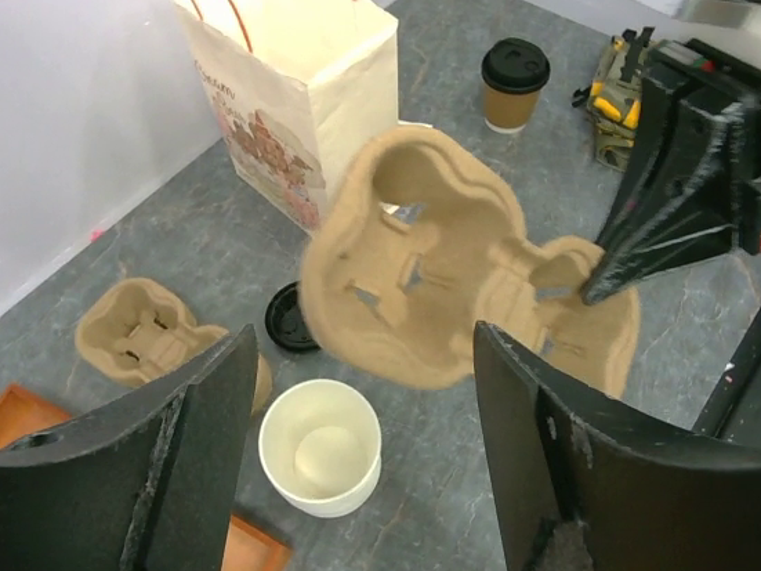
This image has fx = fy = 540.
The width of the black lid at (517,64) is 83 millimeters.
